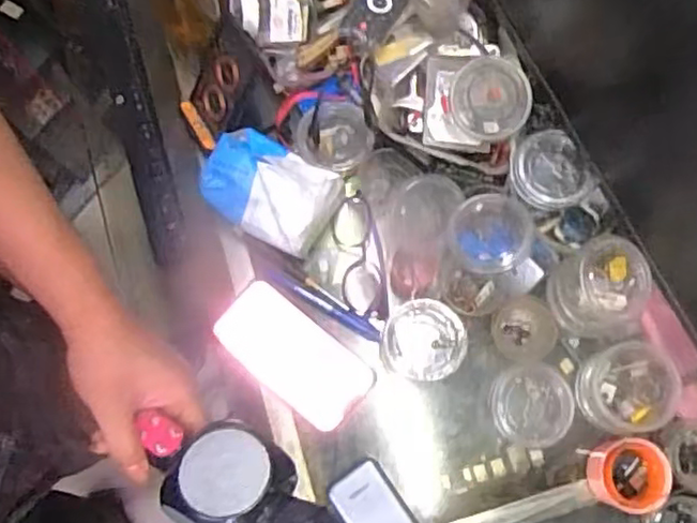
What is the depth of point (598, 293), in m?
0.614
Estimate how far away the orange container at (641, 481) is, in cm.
66.0
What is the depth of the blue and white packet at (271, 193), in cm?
68.1
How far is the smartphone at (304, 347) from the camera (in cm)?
68.2
